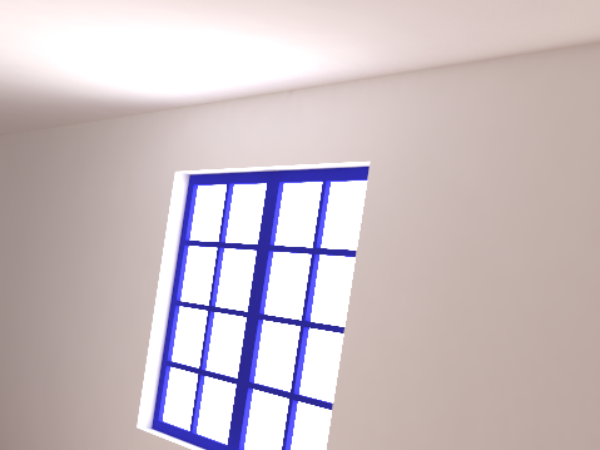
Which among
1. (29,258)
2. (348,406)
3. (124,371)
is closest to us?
(348,406)

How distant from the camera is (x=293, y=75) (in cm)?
498

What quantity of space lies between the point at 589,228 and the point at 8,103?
4277mm

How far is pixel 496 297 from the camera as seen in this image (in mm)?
4007

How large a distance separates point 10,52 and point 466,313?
8.46ft

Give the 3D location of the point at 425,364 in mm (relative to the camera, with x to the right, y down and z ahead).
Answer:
(472, 527, 4238)

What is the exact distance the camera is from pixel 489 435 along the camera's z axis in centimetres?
391

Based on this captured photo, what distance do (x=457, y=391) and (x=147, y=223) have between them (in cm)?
274

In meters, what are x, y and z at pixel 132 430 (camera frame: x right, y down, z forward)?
(-0.93, 1.14, 6.07)

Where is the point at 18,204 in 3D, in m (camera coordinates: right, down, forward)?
(-2.08, -0.15, 8.08)

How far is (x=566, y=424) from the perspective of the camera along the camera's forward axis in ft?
12.0

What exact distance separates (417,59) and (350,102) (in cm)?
59

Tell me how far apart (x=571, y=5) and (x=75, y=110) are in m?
4.00

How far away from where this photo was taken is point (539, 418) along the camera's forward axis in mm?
3748

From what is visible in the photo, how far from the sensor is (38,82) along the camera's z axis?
236 inches

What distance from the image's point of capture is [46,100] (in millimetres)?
6598

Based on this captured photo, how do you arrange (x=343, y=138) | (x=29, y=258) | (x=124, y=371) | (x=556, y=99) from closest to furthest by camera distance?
(x=556, y=99), (x=343, y=138), (x=124, y=371), (x=29, y=258)

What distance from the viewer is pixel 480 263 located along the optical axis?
4.10m

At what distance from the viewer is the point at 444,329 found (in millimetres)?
4190

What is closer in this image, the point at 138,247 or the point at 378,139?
the point at 378,139

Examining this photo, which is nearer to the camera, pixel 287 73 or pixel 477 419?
pixel 477 419

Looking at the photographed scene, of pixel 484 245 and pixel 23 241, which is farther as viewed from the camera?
pixel 23 241

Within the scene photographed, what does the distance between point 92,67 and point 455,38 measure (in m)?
2.07
